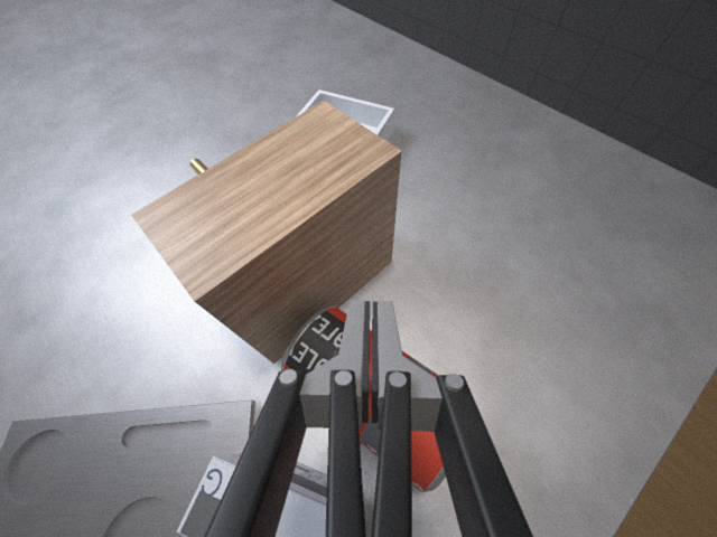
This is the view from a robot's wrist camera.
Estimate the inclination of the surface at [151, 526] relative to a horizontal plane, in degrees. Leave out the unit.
0
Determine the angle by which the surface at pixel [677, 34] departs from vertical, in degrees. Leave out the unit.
0
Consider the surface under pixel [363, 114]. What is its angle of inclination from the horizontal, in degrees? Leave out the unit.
90
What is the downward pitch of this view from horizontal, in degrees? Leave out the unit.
61
